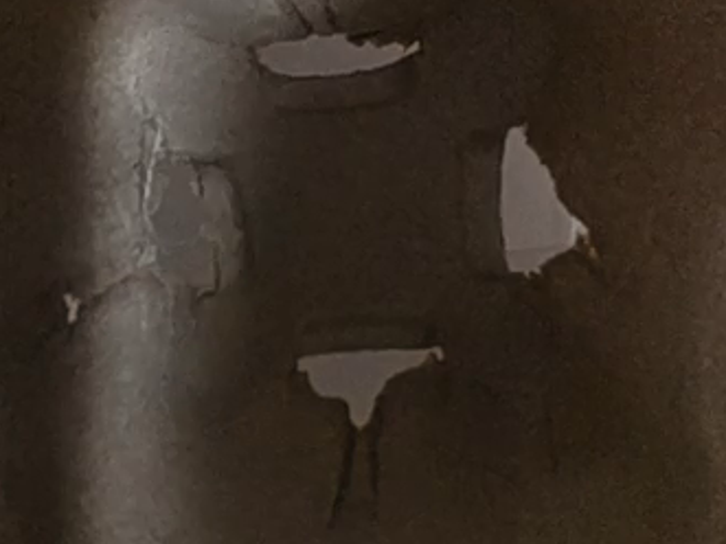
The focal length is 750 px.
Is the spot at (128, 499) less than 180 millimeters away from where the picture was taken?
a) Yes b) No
a)
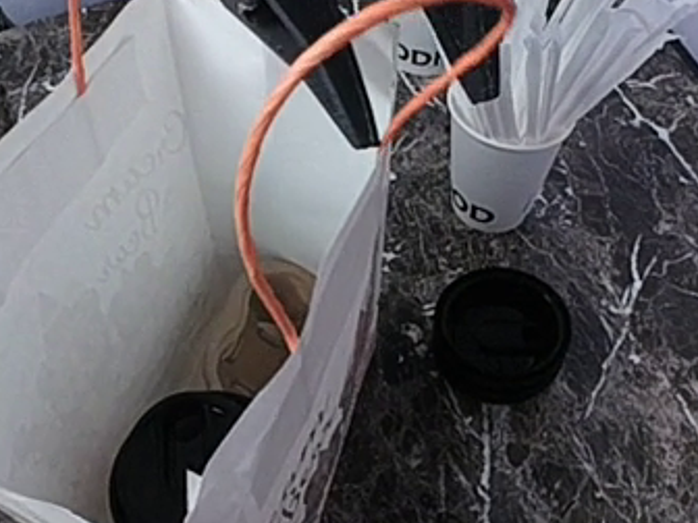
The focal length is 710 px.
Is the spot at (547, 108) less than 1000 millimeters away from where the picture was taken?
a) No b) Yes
b)
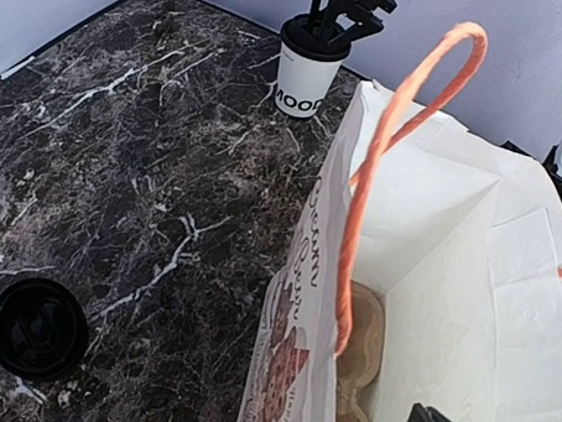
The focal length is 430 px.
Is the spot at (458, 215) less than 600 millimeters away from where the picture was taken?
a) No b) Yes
b)
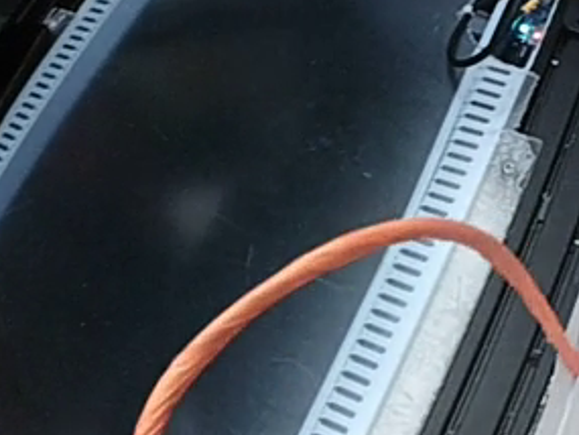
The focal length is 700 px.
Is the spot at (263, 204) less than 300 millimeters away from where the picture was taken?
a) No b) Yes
a)
